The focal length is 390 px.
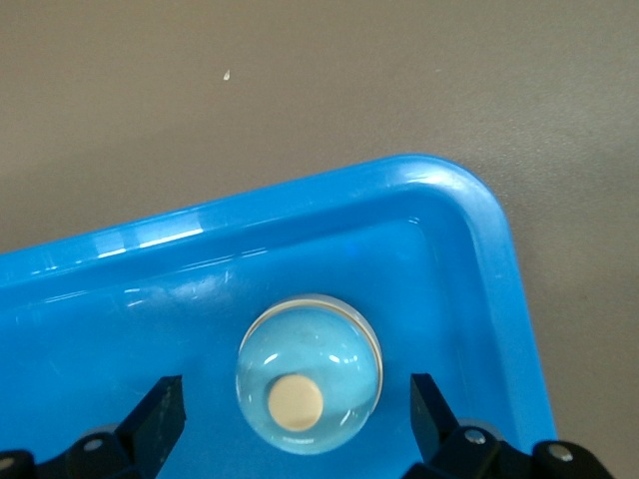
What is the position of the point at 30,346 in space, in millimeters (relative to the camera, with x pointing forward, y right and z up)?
(196, -149, -54)

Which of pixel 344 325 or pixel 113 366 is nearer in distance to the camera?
pixel 344 325

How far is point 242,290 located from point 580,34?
0.189 metres

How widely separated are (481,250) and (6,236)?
23.1cm

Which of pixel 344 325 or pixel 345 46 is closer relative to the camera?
pixel 344 325

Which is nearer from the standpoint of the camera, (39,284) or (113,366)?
(39,284)

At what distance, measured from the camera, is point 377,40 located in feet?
0.577

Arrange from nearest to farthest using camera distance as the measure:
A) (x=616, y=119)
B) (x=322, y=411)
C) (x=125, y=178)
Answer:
(x=322, y=411) → (x=616, y=119) → (x=125, y=178)

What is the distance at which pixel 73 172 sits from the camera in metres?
0.195

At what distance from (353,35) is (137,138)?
0.379 feet

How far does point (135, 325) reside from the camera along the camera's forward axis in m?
0.190

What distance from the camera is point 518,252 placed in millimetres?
171

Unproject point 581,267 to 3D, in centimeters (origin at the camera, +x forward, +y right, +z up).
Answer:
(16.8, 11.4, -1.2)

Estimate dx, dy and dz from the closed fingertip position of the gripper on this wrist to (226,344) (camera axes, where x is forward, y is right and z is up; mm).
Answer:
(21, -35, 10)

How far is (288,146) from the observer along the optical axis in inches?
7.15

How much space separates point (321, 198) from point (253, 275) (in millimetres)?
58

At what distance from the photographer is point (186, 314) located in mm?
187

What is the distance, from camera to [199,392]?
187 mm

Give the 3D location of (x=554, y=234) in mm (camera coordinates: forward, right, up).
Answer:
(169, 103, 3)

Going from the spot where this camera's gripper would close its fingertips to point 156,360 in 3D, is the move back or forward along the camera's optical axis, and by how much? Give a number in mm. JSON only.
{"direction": "forward", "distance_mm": 25}

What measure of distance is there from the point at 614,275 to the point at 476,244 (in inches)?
2.97

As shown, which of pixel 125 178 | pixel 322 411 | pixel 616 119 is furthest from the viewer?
pixel 125 178

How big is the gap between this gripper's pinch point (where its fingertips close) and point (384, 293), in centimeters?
5.4

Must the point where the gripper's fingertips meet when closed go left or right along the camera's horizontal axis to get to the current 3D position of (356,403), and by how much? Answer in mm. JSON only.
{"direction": "right", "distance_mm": 24}

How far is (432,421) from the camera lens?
117 mm

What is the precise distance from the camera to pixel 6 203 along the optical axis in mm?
199

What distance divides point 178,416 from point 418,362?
103 mm
